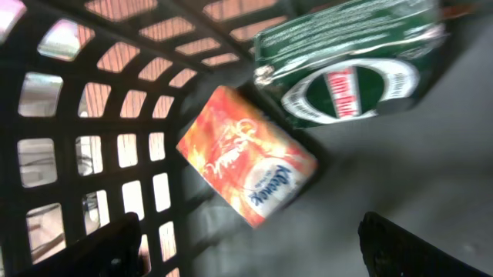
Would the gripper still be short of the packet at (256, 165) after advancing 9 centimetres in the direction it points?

no

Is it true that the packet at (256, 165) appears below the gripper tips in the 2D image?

no

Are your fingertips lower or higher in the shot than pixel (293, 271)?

higher

